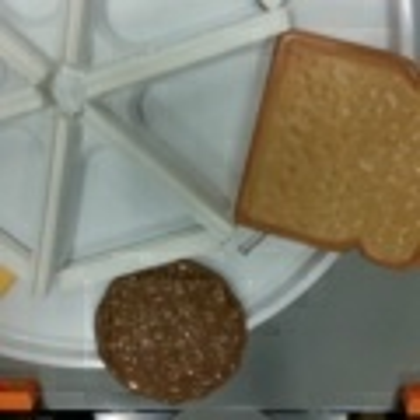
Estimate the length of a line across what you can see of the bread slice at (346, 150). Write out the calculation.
Actual span ~ 8.0 cm
Edge pixels: (322, 248), (372, 51)
Span in the image = sqrt((372 - 322)**2 + (248 - 51)**2) = 203 px
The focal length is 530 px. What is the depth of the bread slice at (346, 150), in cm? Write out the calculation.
Distance from the camera = focal length * actual span / span in the image = 530 * 8.0 / 203 = 20.9 cm
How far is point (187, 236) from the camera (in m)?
0.24
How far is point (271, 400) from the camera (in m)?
0.39
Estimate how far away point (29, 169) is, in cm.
23.3
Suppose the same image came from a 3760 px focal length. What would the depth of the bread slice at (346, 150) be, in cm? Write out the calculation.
Distance from the camera = focal length * actual span / span in the image = 3760 * 8.0 / 203 = 148.2 cm
